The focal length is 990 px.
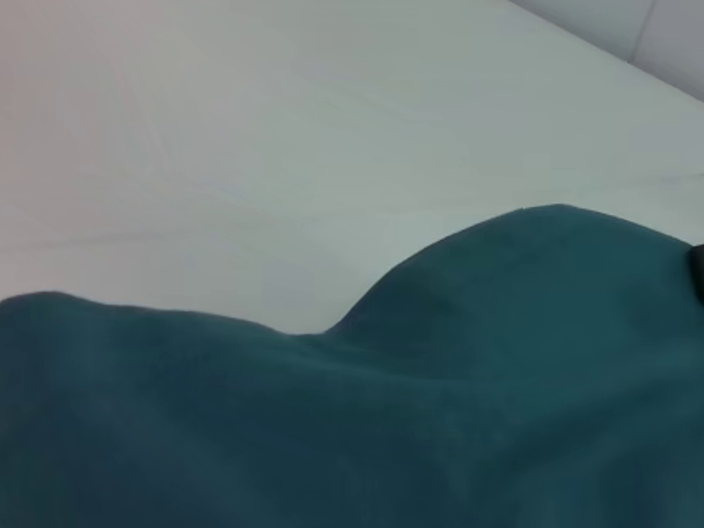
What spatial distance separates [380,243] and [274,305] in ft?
0.277

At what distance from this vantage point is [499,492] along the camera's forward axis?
9.54 inches

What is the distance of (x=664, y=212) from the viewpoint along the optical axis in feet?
1.904

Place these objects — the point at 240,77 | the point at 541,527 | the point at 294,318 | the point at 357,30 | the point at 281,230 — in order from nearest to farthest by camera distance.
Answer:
1. the point at 541,527
2. the point at 294,318
3. the point at 281,230
4. the point at 240,77
5. the point at 357,30

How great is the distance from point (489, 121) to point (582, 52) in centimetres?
30.2

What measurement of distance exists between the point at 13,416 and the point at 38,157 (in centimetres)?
24.7

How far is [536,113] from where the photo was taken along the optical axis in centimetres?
69.0

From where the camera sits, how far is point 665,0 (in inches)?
34.94

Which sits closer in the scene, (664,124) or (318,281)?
(318,281)

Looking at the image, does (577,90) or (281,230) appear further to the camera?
(577,90)

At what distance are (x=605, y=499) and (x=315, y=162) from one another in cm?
28.0

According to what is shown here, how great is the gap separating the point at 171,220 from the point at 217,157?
2.93 inches

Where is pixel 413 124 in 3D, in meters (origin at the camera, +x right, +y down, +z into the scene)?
(0.037, -0.084, 0.596)

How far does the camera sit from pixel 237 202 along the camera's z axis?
438 mm

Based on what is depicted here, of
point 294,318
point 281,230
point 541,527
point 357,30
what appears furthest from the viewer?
point 357,30

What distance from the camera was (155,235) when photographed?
0.395 metres

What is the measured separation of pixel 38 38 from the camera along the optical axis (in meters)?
0.550

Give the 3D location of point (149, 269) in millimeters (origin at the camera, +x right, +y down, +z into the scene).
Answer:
(-74, 2, 371)

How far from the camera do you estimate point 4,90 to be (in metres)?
0.476

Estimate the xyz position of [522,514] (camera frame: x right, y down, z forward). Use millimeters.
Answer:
(42, 61, 242)

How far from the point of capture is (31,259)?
0.357 meters

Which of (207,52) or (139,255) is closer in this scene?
(139,255)

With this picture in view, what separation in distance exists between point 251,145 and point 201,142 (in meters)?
0.027
